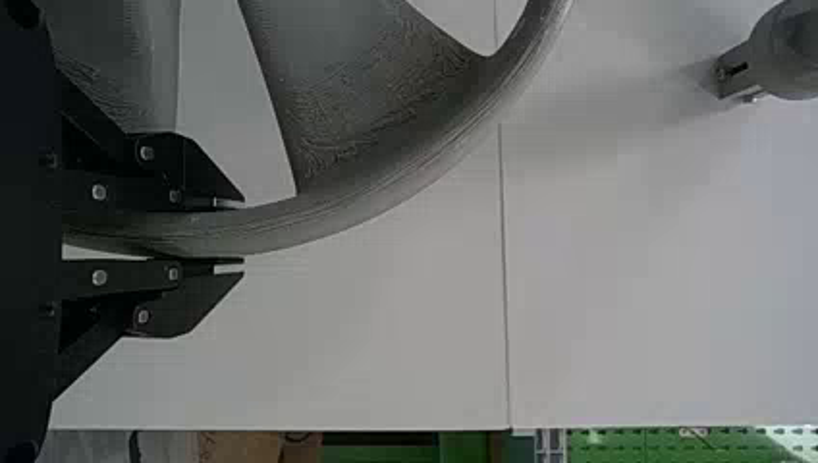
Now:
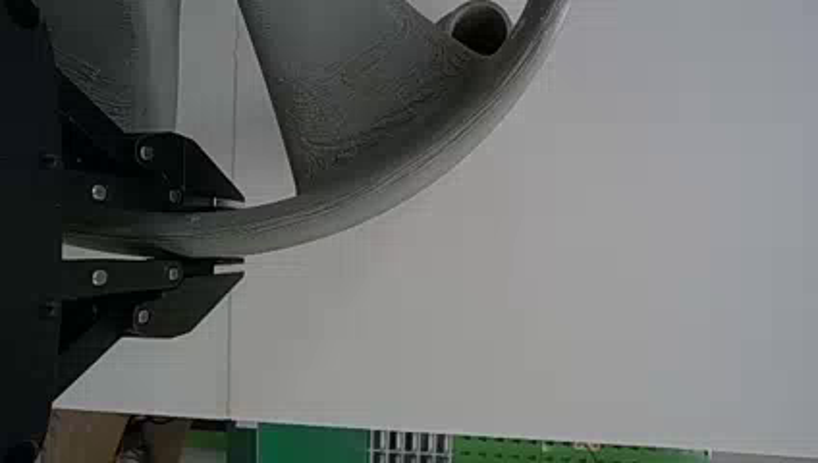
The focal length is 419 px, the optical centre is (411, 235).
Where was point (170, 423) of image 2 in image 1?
[306, 440]
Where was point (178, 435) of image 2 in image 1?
[310, 451]
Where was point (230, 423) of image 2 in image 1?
[507, 433]
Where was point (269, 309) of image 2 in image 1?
[547, 313]
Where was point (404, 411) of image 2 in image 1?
[695, 405]
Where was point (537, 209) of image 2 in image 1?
out of view
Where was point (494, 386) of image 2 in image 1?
[790, 373]
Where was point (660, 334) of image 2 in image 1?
out of view
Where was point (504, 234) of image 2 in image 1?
[790, 217]
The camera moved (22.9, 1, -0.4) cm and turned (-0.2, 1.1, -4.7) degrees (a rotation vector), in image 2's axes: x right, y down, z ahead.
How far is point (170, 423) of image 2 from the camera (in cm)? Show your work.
Match in image 1: (306, 440)
Lens distortion: small
Without the rotation = (306, 440) rotated by (0.2, -1.1, 4.7) degrees = (281, 430)
Parallax in x = 281 - 170 = 111 px
Pixels from centre = 281 - 411 = -130 px
Depth = (focal length × move right - pixels from centre × move ahead) / parallax = (419 × 22.9 - (-130) × (-0.4)) / 111 = (9595.1 - 52) / 111 = 9543.1 / 111 = 86.0 cm
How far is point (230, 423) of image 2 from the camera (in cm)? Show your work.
Match in image 1: (507, 433)
Lens distortion: small
Without the rotation = (507, 433) rotated by (0.2, -1.1, 4.7) degrees = (482, 437)
Parallax in x = 482 - 230 = 252 px
Pixels from centre = 482 - 411 = 71 px
Depth = (focal length × move right - pixels from centre × move ahead) / parallax = (419 × 22.9 - 71 × (-0.4)) / 252 = (9595.1 - (-28.4)) / 252 = 9623.5 / 252 = 38.2 cm
